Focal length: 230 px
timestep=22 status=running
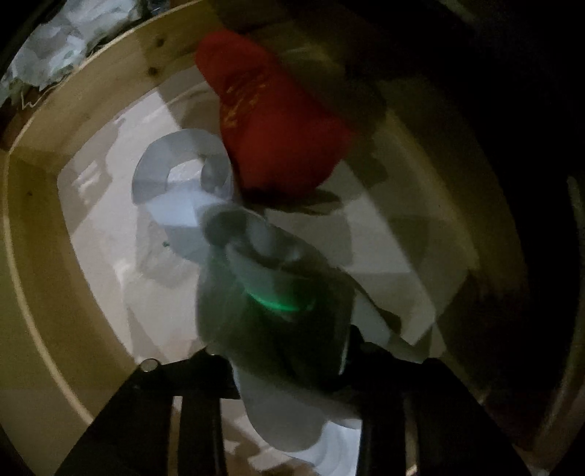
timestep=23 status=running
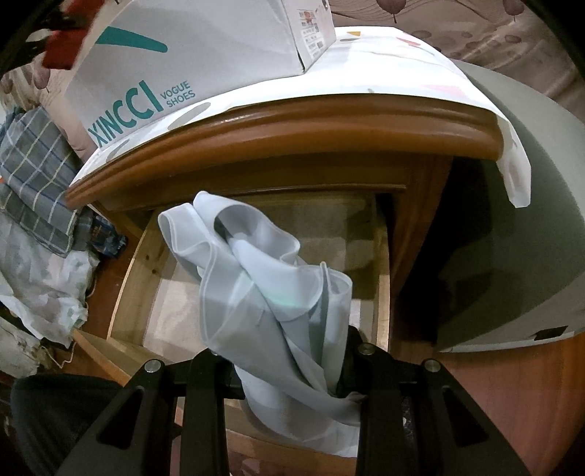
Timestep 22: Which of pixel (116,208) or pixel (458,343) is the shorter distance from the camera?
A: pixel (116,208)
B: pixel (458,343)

A: pixel (116,208)

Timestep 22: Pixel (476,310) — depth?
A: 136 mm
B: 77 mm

A: 136 mm

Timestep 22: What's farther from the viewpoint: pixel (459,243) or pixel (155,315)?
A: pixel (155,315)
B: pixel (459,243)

B: pixel (459,243)

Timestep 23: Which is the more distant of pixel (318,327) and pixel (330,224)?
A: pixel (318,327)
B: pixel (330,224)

B: pixel (330,224)

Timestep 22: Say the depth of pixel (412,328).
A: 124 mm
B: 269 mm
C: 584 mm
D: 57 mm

A: 124 mm

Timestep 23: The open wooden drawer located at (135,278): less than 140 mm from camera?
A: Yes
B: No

B: No

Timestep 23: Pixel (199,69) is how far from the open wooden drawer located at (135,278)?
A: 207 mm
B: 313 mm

B: 313 mm

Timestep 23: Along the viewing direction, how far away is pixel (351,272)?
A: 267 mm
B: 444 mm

A: 267 mm

